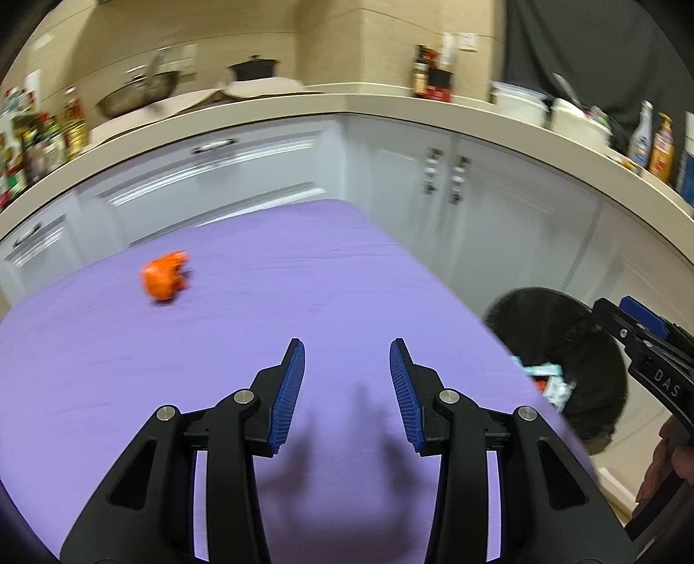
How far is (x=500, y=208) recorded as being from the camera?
489 millimetres

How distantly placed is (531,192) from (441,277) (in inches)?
13.79

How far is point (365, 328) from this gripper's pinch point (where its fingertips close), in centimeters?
8.7

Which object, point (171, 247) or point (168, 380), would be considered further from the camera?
point (171, 247)

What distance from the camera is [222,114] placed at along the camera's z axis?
512mm

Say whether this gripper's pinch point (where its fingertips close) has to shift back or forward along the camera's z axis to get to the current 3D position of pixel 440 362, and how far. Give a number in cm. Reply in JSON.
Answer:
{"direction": "forward", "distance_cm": 6.1}

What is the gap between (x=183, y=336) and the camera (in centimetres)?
20.3

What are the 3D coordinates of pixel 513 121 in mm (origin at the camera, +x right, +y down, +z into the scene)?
(298, -289, 355)

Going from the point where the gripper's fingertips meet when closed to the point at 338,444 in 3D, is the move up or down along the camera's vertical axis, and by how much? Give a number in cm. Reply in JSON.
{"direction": "down", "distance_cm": 6.7}

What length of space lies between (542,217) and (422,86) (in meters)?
0.72

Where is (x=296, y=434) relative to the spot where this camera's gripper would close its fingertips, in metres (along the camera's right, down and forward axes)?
(-0.033, 0.063, 0.017)

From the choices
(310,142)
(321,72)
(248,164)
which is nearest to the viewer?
(248,164)

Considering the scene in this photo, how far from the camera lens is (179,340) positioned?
199mm

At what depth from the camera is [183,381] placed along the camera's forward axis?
0.556ft

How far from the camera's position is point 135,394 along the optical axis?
151 mm

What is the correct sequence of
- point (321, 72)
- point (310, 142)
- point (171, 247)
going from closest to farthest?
point (171, 247), point (310, 142), point (321, 72)

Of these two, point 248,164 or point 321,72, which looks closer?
point 248,164

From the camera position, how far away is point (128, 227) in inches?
20.02

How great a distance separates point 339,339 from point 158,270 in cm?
19.3

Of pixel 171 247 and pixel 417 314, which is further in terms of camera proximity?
pixel 171 247

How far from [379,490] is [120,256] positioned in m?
0.44

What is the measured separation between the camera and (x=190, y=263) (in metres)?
0.29

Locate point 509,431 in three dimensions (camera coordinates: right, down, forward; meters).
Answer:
(0.050, 0.047, 0.063)

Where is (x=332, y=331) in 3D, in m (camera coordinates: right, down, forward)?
(-0.014, 0.041, 0.214)

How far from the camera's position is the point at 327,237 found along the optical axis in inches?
12.82

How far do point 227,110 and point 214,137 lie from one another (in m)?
0.07

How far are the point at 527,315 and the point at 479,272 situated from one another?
23.9 cm
